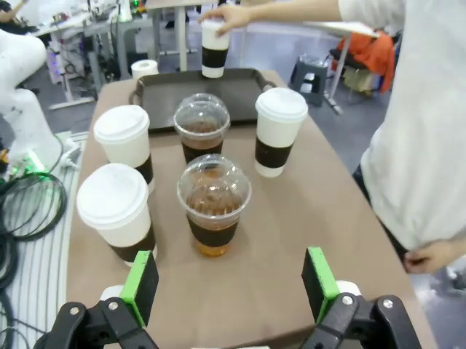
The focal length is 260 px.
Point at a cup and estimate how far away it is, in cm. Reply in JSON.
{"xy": [214, 188], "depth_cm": 30.4}
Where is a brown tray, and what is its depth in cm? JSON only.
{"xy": [161, 92], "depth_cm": 72.8}
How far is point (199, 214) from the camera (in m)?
0.29
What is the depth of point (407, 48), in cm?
37.9
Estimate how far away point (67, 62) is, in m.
2.26
